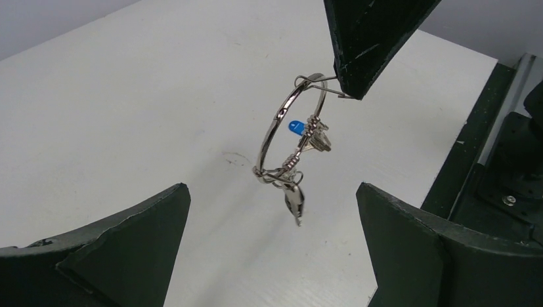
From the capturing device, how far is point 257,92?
0.469 m

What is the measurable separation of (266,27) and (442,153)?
409mm

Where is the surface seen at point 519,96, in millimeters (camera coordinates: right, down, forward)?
(424, -97, 474)

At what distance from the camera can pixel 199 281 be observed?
0.296 m

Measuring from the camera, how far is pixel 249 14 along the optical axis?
615 mm

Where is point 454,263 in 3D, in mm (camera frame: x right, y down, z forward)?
(45, 27, 67)

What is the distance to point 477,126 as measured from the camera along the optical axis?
0.437 meters

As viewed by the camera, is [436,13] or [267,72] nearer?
[267,72]

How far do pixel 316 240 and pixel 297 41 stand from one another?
395 millimetres

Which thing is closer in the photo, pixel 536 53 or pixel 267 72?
pixel 267 72

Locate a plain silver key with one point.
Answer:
(294, 203)

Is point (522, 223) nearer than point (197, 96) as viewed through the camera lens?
Yes

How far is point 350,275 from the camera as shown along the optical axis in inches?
11.83

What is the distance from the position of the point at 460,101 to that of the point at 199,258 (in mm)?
470

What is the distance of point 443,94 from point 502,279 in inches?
19.81

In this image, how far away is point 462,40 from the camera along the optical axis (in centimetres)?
60.1

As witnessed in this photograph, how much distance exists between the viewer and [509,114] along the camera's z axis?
0.437m

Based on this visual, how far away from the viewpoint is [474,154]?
15.93 inches
